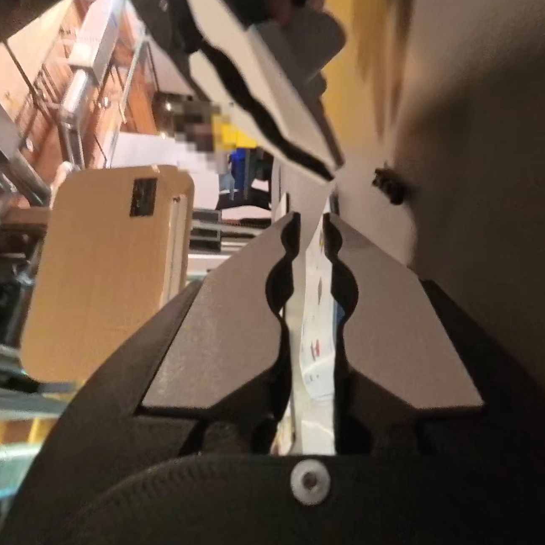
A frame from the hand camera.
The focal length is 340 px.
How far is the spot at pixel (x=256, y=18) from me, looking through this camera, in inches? 5.0
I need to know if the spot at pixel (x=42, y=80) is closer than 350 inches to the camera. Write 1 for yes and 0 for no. 1
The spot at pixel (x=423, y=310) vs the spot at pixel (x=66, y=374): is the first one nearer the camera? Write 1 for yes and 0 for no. 1
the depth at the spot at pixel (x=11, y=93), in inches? 147.1
